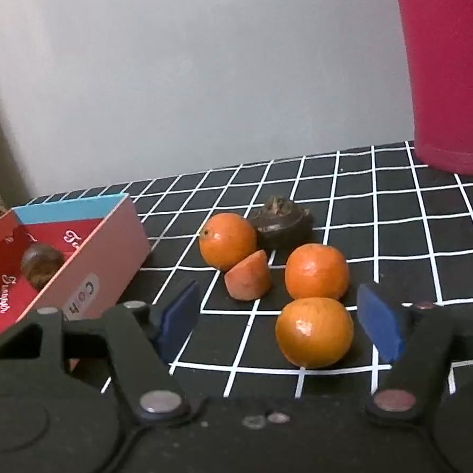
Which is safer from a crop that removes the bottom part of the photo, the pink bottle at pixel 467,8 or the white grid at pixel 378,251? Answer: the pink bottle
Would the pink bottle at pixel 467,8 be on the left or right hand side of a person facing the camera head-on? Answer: left
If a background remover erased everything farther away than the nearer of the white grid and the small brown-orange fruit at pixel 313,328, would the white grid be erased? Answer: yes
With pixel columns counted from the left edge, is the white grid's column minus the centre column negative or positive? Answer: positive
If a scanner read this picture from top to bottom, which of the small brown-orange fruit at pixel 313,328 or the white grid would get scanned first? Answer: the white grid
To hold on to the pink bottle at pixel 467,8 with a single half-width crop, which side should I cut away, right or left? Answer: left
